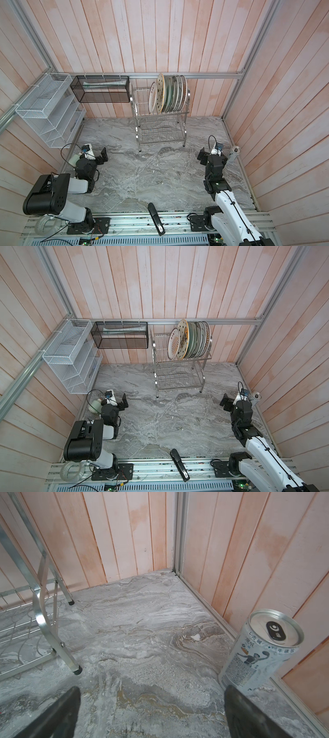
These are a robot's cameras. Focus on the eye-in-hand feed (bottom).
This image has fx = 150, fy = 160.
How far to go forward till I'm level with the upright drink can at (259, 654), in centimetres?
6.6cm
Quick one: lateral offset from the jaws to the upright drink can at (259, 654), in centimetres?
12.6cm right
